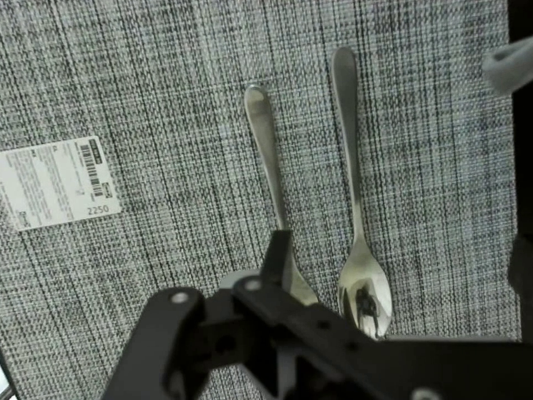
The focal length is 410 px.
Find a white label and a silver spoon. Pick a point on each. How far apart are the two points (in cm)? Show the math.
White label: at (55, 183), depth ~ 22.5 cm
Silver spoon: at (355, 205), depth ~ 23.8 cm
Offset in the image plane ~ 16.8 cm
Depth offset = 23.8 - 22.5 = 1.3 cm
Straight-line distance = sqrt(offset in the image plane**2 + depth offset**2) = sqrt(16.8**2 + 1.3**2) = 16.9 cm
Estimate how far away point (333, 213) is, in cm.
24.3
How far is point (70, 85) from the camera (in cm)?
21.4
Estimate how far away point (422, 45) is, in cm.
22.1
